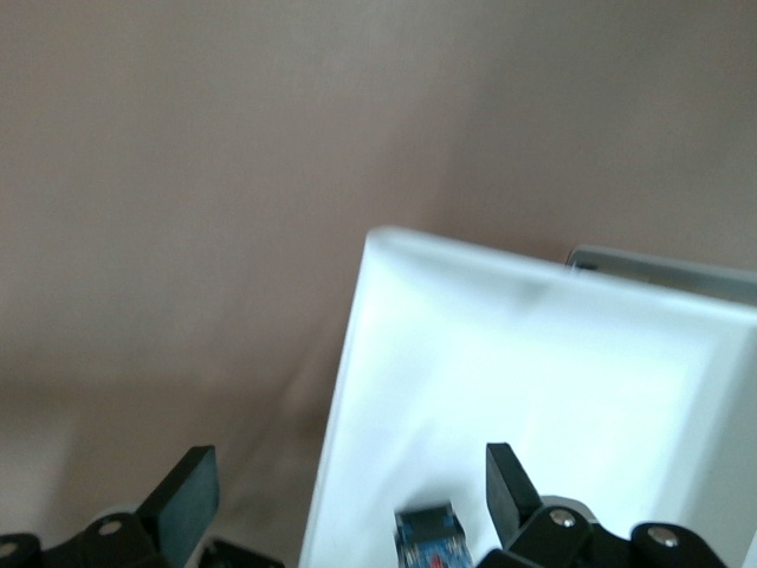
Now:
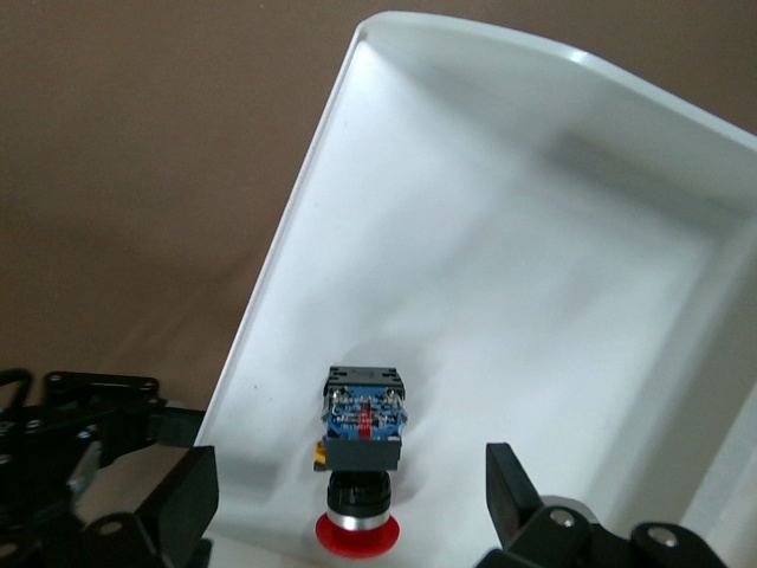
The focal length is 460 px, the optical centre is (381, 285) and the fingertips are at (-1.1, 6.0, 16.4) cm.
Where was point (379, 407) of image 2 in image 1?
[447, 560]
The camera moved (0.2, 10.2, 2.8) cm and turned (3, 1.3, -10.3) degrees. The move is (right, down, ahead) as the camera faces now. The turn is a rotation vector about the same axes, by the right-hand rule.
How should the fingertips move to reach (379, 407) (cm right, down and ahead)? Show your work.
Match in image 1: (447, 560)
Lens distortion: small
Corrected for the turn = (447, 560) rotated by (-3, -1.3, 10.3) degrees = (385, 600)
Parallax in y = 600 - 407 = 193 px
Pixels from centre = 600 - 285 = 315 px
Depth = (focal length × move down - pixels from centre × move ahead) / parallax = (460 × 10.2 - 315 × 2.8) / 193 = (4692 - 882) / 193 = 3810 / 193 = 19.7 cm
Right of the camera = (x - centre x) × depth / focal length = (379 - 381) × 19.7 / 460 = -0.1 cm
Down from the camera = (y - centre y) × depth / focal length = (407 - 285) × 19.7 / 460 = 5.2 cm
From the fingertips = (right, down, depth) - fingertips = (-0.1, 5.2, 19.7) - (-1.1, 6.0, 16.4) = (1.0, -0.8, 3.3) cm
Is that point where the fingertips would close? no
